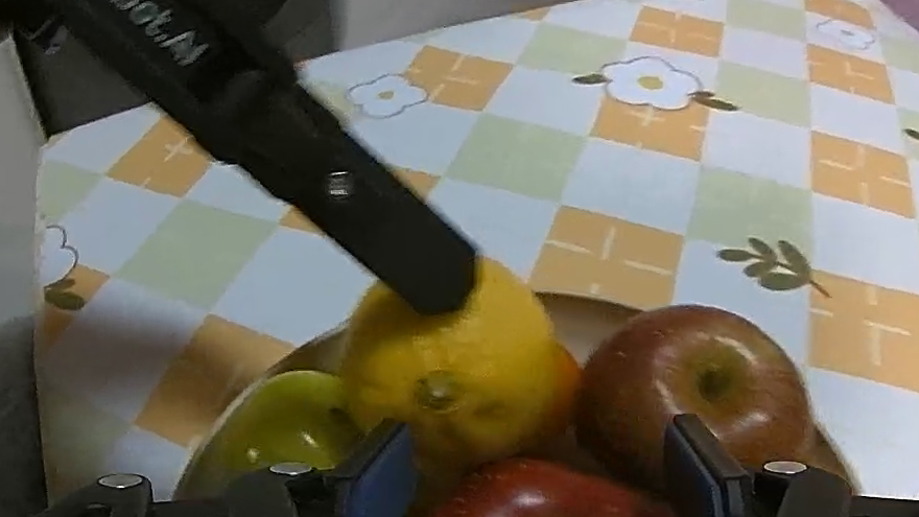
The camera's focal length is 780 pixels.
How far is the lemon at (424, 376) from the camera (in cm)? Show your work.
Actual size ≈ 5.1 cm
Endpoints: (350, 407), (551, 325)
Size in the image = √((551 − 350)² + (407 − 325)²) = 217 px
Depth = focal length × actual size ÷ size in the image = 780 × 5.1 ÷ 217 = 18.3 cm
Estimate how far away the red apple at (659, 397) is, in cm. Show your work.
Actual size ≈ 6.2 cm
Endpoints: (573, 413), (798, 373)
Size in the image = √((798 − 573)² + (413 − 373)²) = 229 px
Depth = focal length × actual size ÷ size in the image = 780 × 6.2 ÷ 229 = 21.1 cm
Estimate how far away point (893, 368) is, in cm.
27.5
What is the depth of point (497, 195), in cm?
33.8
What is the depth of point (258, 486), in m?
0.089
